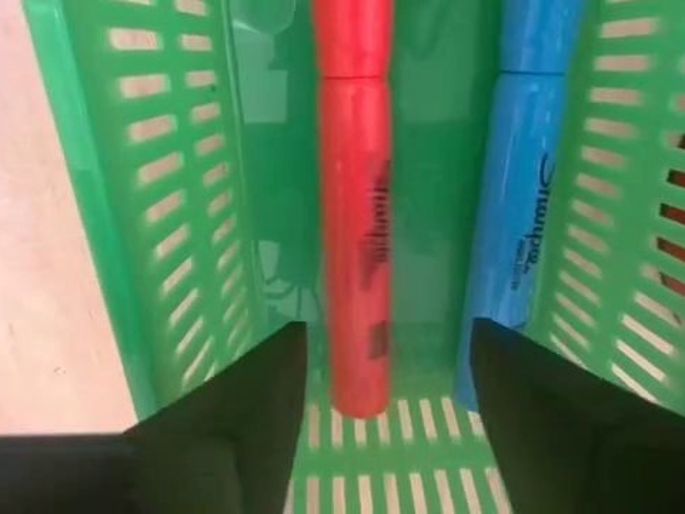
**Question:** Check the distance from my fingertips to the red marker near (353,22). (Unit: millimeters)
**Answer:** 68 mm.

